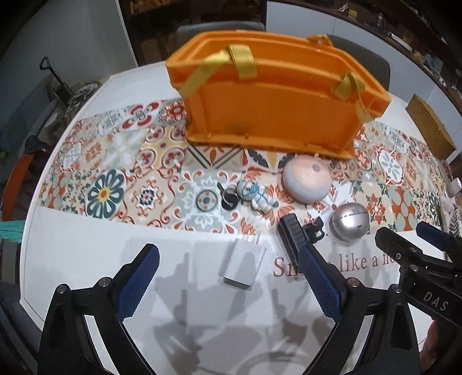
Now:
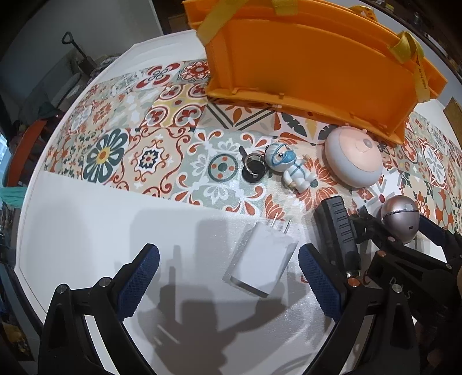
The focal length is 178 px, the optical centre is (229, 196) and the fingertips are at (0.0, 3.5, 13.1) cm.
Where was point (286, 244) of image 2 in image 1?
[258, 250]
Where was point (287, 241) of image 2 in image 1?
[259, 249]
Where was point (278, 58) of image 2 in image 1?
[242, 109]
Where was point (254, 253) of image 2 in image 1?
[236, 260]
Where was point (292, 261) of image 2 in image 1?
[263, 261]
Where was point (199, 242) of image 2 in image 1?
[197, 257]
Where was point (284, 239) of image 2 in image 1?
[256, 247]
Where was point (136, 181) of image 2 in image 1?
[139, 216]
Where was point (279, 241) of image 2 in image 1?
[253, 249]
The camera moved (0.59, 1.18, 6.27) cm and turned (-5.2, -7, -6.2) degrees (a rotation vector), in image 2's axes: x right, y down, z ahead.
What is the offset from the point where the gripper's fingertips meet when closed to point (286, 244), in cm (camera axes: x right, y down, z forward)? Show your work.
Same point in image 1: (258, 250)
Lens distortion: too large to triangulate
Depth ≈ 12.3 cm
Right of the camera ≈ 4.2 cm
Down from the camera ≈ 3.5 cm
Offset = (right, down, depth) - fingertips = (4.2, 3.5, 12.3) - (0.0, 3.5, 13.1) = (4.2, 0.0, -0.8) cm
Between the fingers? maybe
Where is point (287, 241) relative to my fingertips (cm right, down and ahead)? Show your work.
Same point in image 1: (259, 249)
Lens distortion: too large to triangulate
Depth ≈ 12.4 cm
Right of the camera ≈ 4.3 cm
Down from the camera ≈ 3.4 cm
Offset = (right, down, depth) - fingertips = (4.3, 3.4, 12.4) - (0.0, 3.5, 13.1) = (4.3, -0.1, -0.7) cm
Between the fingers? maybe
